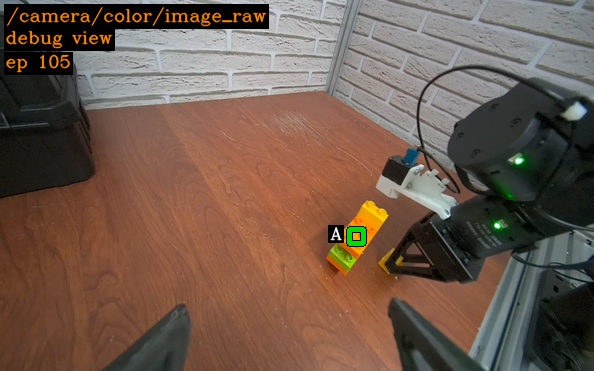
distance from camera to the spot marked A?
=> The camera sees the spot marked A at a depth of 10.0 inches.
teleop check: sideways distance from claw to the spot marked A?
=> The off-center distance of the spot marked A from the gripper centerline is 3.1 inches right.
